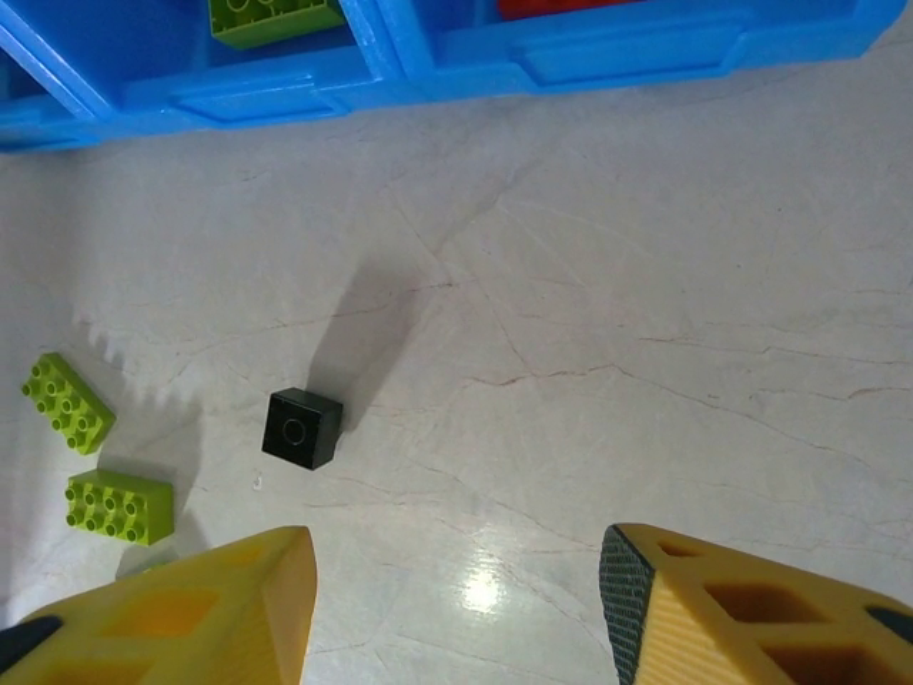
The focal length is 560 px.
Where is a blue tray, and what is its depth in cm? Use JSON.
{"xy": [119, 70], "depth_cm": 25.1}
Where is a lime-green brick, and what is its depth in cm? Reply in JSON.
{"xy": [280, 24], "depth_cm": 26.0}
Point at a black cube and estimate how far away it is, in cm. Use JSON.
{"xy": [303, 420], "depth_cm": 27.5}
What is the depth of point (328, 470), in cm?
30.0
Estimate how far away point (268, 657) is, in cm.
7.2
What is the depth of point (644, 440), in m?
0.245
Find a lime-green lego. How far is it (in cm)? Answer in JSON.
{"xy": [62, 396], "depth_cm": 34.8}
